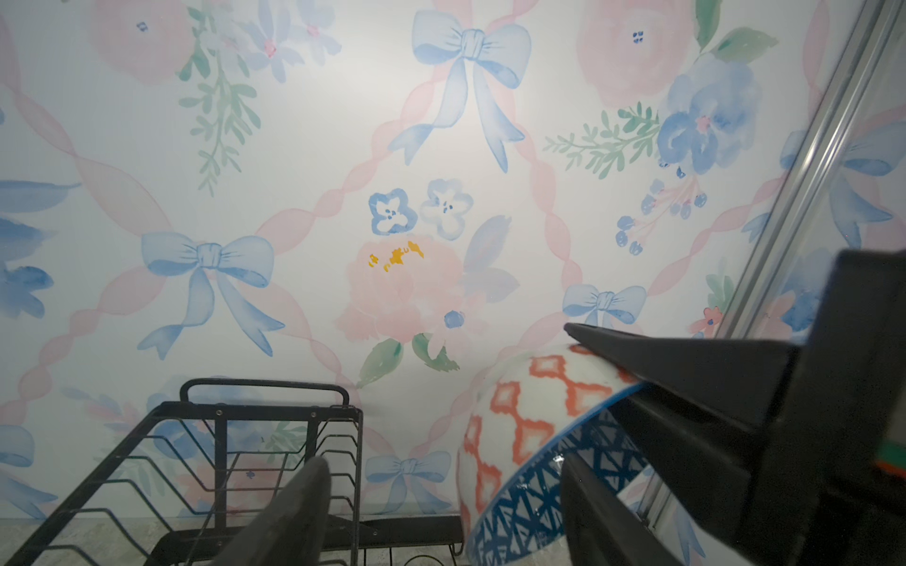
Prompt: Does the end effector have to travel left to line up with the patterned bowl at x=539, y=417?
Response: No

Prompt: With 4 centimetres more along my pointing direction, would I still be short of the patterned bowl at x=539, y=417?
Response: No

